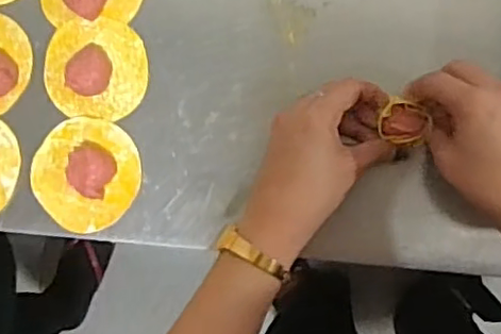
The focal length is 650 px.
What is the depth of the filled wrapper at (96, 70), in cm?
51.1
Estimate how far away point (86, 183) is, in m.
0.492
